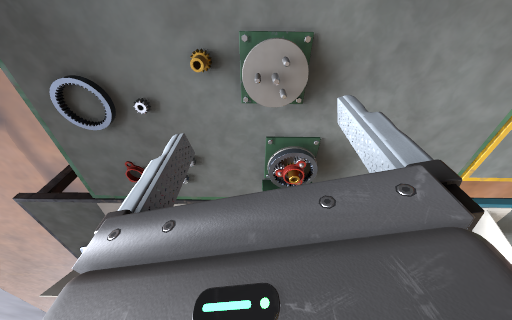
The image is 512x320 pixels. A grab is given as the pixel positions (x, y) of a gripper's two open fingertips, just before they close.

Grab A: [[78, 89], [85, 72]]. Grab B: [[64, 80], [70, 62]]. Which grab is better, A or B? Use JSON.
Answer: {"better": "A", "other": "finger_hits_object"}

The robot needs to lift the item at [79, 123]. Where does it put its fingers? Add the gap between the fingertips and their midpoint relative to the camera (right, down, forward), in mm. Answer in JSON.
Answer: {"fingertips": [[55, 73], [72, 90]], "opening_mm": 38, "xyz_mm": [-414, -168, 441]}

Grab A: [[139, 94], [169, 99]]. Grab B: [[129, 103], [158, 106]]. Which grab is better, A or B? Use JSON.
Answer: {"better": "B", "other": "slips"}

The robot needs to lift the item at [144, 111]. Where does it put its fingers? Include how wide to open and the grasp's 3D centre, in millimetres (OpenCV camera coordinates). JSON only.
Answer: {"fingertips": [[133, 95], [153, 113]], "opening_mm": 54, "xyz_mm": [-258, -127, 471]}

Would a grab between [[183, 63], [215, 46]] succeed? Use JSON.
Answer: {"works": true}

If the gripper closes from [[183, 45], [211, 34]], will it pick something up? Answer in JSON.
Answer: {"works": false, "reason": "misses"}

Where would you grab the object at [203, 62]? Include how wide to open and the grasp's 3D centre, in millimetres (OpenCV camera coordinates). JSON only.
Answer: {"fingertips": [[181, 53], [220, 67]], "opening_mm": 76, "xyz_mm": [-107, -196, 401]}

